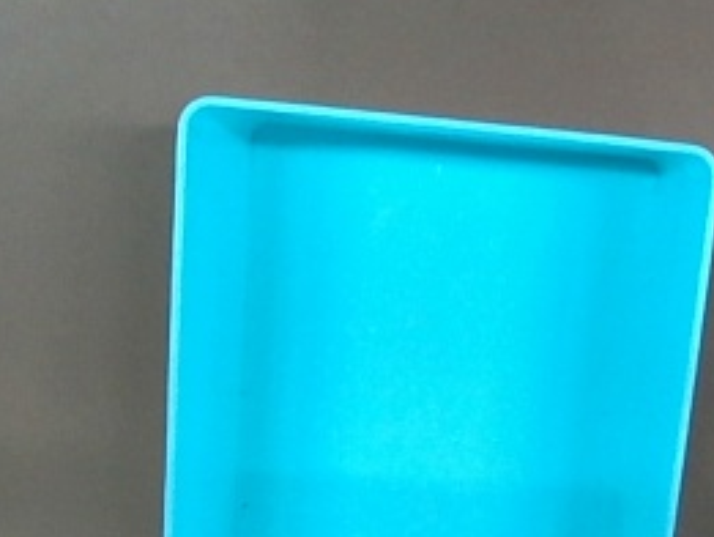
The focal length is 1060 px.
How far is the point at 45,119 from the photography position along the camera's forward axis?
59.0 centimetres

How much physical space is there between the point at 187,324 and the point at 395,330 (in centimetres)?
13.1

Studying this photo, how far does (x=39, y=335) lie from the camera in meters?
0.61

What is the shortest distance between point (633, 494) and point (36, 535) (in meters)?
0.34

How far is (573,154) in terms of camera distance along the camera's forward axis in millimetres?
555

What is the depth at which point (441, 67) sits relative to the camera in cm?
56.0

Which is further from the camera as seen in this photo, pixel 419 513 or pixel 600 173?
pixel 419 513

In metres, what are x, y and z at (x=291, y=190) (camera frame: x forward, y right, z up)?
(0.576, -0.033, 0.041)

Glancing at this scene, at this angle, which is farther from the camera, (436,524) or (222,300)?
(436,524)

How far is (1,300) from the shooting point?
607 mm

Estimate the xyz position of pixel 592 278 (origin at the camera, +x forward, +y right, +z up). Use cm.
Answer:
(56.2, 12.8, -0.5)

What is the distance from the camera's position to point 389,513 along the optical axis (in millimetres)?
594

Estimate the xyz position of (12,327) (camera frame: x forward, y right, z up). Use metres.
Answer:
(0.608, -0.184, -0.033)

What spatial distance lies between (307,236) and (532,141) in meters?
0.14

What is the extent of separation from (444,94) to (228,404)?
19.7cm

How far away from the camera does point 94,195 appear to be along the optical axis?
59.3 cm

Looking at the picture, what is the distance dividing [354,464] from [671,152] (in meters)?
0.25

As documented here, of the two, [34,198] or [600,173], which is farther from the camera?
[34,198]

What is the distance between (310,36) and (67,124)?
5.38 inches

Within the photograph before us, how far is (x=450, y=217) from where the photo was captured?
0.57m

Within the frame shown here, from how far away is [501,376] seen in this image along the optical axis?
22.65 inches
